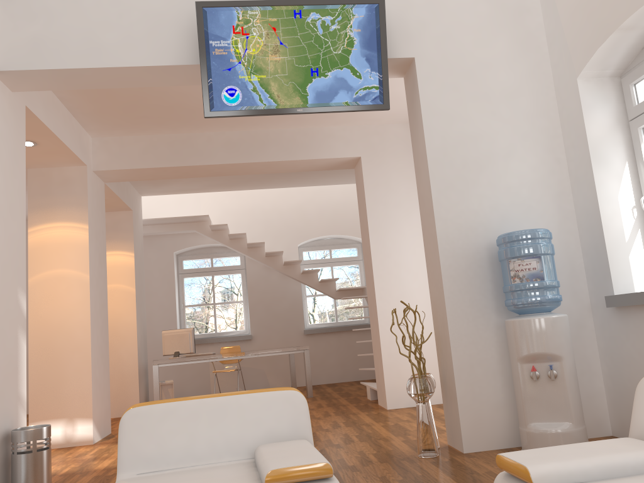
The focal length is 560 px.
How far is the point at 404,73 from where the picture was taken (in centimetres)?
467

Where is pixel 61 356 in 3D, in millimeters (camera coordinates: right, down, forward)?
(-2740, 1206, 5862)

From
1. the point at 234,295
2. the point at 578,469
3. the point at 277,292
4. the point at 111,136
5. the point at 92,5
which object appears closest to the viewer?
the point at 578,469

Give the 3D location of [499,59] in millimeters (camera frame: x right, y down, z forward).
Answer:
(1424, -1460, 4471)

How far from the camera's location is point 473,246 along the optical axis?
418 cm

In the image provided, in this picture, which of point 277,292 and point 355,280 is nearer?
point 277,292

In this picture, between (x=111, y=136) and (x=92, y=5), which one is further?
(x=111, y=136)

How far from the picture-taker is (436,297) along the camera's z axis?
4.28m

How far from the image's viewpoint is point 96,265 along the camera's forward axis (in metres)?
6.32

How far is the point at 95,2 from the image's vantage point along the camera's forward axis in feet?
13.8

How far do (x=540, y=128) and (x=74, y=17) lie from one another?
3663mm

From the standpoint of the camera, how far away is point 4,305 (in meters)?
3.98

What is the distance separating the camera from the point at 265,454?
2.41 metres

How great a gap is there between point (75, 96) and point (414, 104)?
328cm

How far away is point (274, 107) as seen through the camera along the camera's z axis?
13.5 feet

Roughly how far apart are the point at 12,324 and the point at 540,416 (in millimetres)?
3759

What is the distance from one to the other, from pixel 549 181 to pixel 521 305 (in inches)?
45.1

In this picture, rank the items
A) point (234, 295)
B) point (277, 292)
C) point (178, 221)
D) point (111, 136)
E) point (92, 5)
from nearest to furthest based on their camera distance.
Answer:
point (92, 5), point (111, 136), point (178, 221), point (277, 292), point (234, 295)

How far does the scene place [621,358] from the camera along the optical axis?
12.7ft

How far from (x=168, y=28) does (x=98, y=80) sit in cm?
68

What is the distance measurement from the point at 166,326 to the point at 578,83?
315 inches

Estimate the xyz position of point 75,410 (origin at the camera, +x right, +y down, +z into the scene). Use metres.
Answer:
(-2.56, 1.76, 5.78)

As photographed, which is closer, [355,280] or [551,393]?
[551,393]
